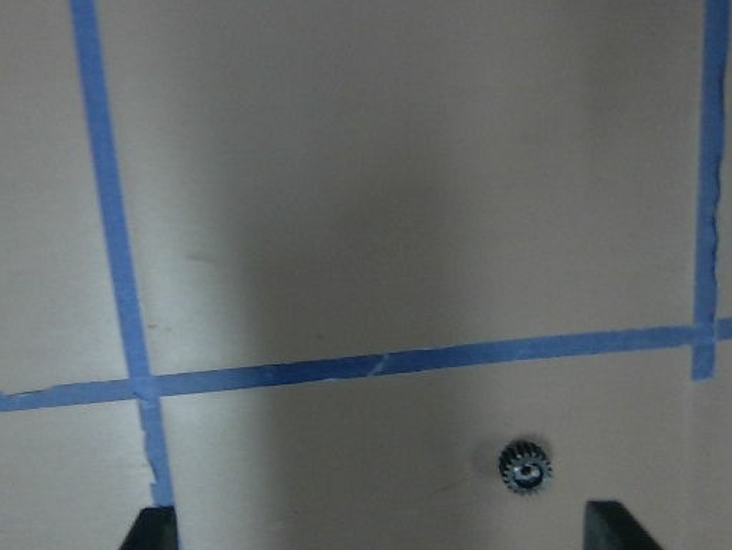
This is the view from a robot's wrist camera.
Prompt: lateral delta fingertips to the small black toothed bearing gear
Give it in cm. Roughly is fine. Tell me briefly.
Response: 8 cm to the right, roughly.

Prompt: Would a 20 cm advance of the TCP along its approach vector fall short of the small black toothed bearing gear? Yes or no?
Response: No

